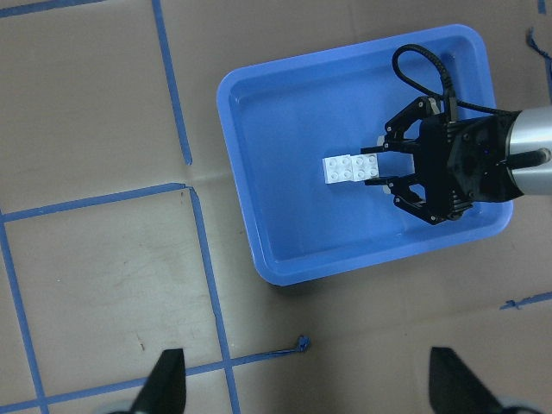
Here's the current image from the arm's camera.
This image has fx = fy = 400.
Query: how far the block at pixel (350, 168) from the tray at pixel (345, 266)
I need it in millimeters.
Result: 122 millimeters or so.
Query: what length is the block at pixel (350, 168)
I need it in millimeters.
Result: I'd guess 68 millimeters.
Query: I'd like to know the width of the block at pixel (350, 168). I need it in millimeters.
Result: I'd say 34 millimeters.
